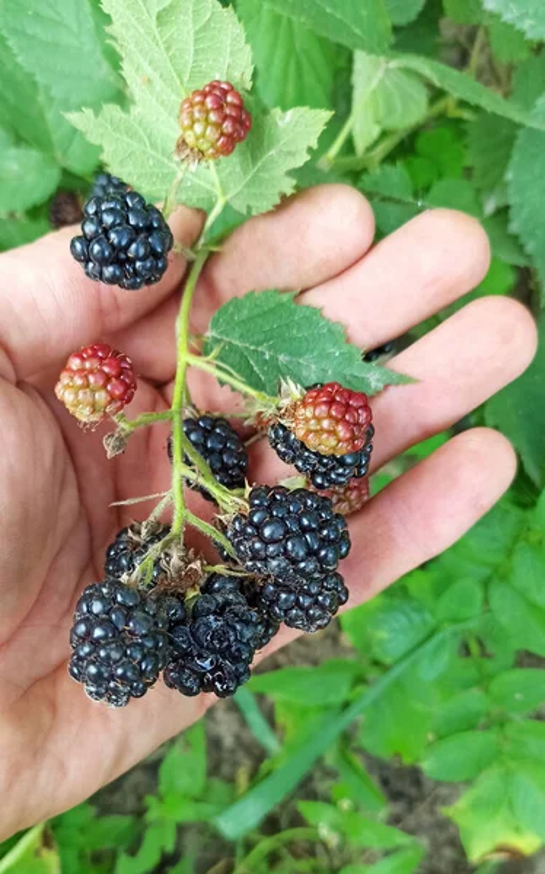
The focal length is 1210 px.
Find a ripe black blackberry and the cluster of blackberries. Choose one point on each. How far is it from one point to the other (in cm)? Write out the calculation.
Ripe black blackberry: at (120, 640), depth ≈ 22.4 cm
Cluster of blackberries: at (162, 630), depth ≈ 22.8 cm
Offset in the image plane ≈ 0.8 cm
Depth offset = 22.8 - 22.4 = 0.4 cm
Distance = √(offset in the image plane² + depth offset²) = √(0.8² + 0.4²) = 0.9 cm
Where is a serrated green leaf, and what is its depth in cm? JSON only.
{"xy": [287, 345], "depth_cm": 27.4}
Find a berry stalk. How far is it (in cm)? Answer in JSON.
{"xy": [182, 388], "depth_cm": 26.1}
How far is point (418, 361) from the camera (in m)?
0.293
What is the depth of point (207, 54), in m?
0.257
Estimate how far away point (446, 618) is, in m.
0.299
